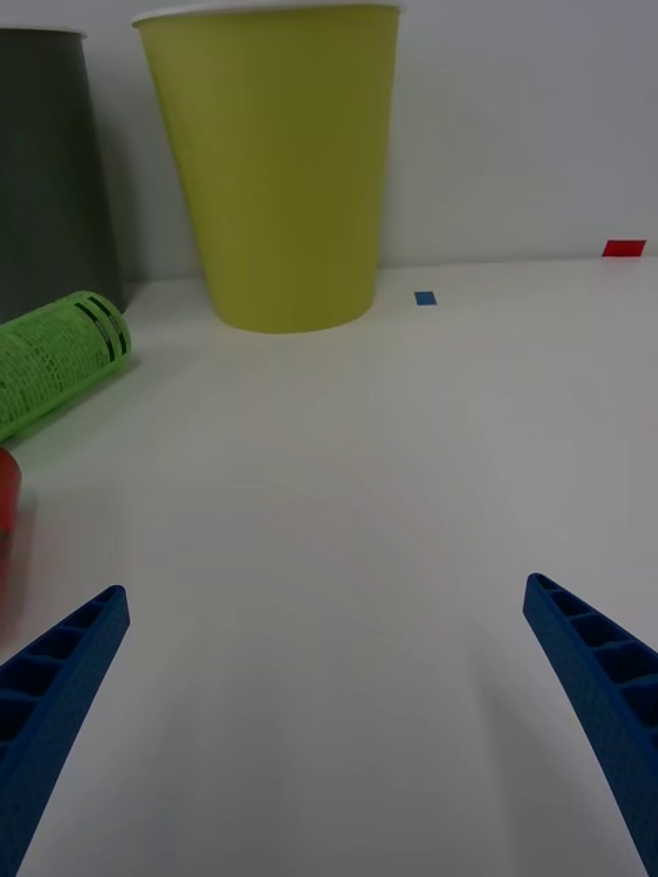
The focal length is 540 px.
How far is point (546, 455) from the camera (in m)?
0.314
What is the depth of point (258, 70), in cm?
35.3
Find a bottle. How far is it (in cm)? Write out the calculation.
Location: (44, 361)
Edge pixels: (25, 316), (72, 399)
Size in the image = sqrt((72 - 25)^2 + (399 - 316)^2) = 95 px
Real size ≈ 6.2 cm
Distance = focal length * real size / size in the image = 540 * 6.2 / 95 = 35.2 cm
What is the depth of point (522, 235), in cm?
60.1
